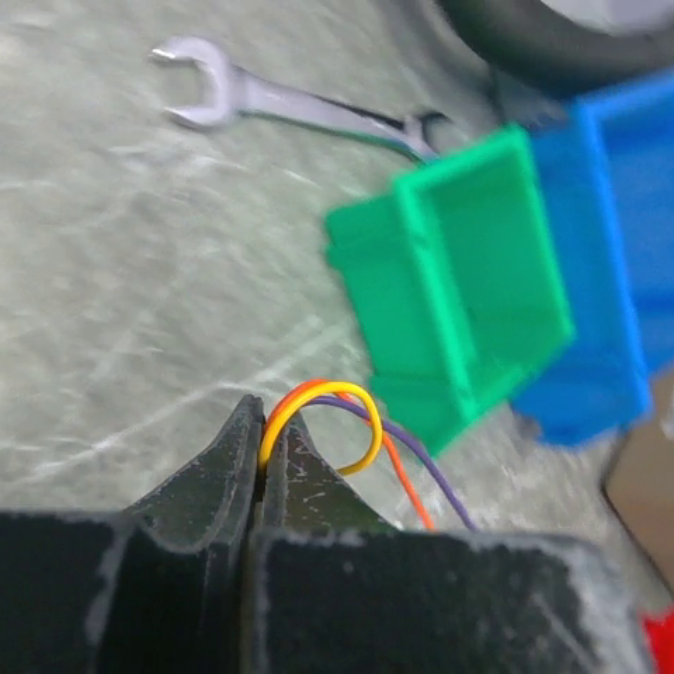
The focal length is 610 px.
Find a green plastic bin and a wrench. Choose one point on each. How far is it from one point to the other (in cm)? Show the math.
Green plastic bin: pixel (454, 263), depth ≈ 44.0 cm
Wrench: pixel (243, 94), depth ≈ 33.7 cm
Gap across the image ≈ 16.5 cm
Depth gap = 44.0 − 33.7 = 10.3 cm
Straight-line distance = √(gap across the image² + depth gap²) = √(16.5² + 10.3²) = 19.5 cm
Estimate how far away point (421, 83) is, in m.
0.430
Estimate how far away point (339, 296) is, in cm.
38.6
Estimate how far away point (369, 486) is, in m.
0.401
